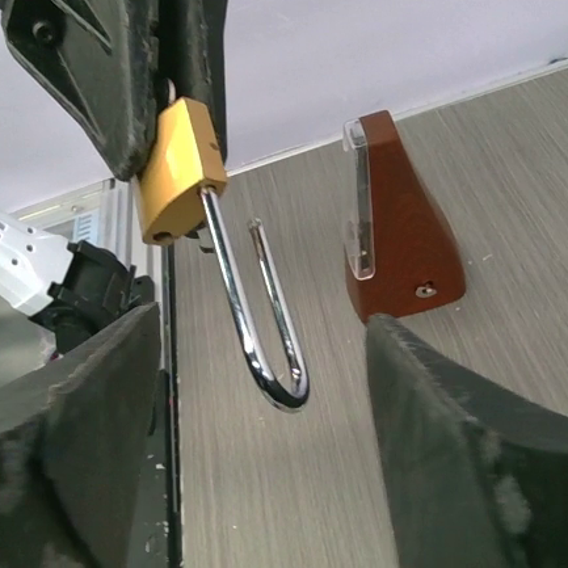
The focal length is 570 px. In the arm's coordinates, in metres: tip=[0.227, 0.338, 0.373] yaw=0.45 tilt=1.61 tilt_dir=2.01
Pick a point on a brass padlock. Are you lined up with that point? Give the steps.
Brass padlock: pixel (176, 168)
Spot straight below the gripper: (257, 319)
Gap right in the image ~ -0.010 m
Gap up in the image ~ 0.019 m
Image right, in the arm's axes = (cos(yaw), sin(yaw)) = (cos(0.45), sin(0.45)) = (0.900, 0.435)
Image up, in the arm's axes = (-sin(yaw), cos(yaw)) = (-0.435, 0.900)
Move = gap right * image right + gap up * image up = -0.010 * (0.900, 0.435) + 0.019 * (-0.435, 0.900) = (-0.017, 0.013) m
Target = tip + move = (0.227, 0.338) + (-0.017, 0.013) = (0.210, 0.351) m
Length of the move = sqrt((-0.017)**2 + 0.013**2) = 0.021 m
Lined up (within 0.02 m)? 0.021 >= 0.02, so no
